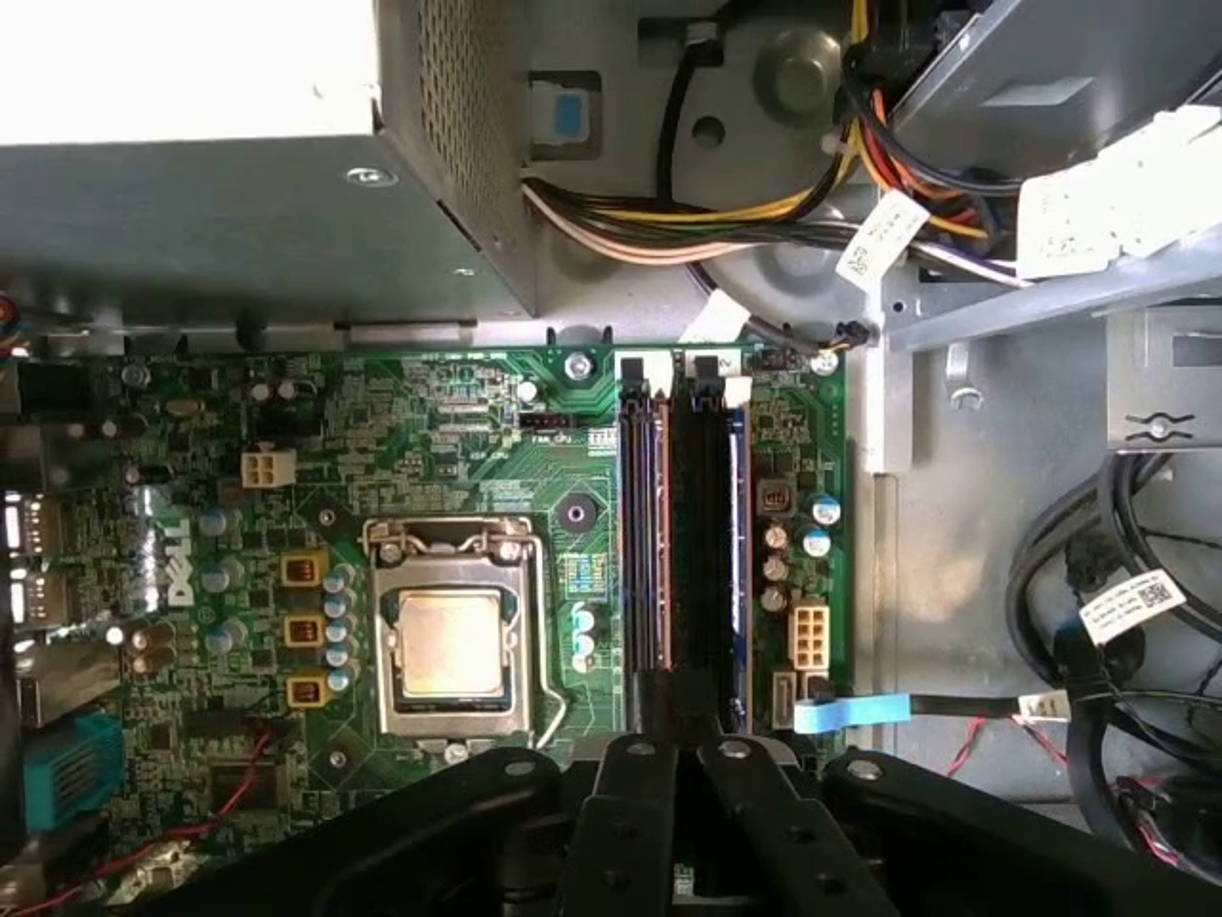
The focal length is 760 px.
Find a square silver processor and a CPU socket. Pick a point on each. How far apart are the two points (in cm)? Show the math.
Square silver processor: pixel (451, 635), depth ≈ 22.2 cm
CPU socket: pixel (455, 581), depth ≈ 22.2 cm
Gap in the image plane ≈ 1.6 cm
Depth gap = 22.2 − 22.2 = 0.0 cm
Total distance = √(gap in the image plane² + depth gap²) = √(1.6² + 0.0²) = 1.6 cm
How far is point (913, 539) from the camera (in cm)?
24.2
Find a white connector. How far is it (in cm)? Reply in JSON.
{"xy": [264, 469], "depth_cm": 21.4}
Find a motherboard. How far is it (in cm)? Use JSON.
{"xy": [384, 568], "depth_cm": 22.2}
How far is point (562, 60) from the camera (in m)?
0.226
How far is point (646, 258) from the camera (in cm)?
21.6
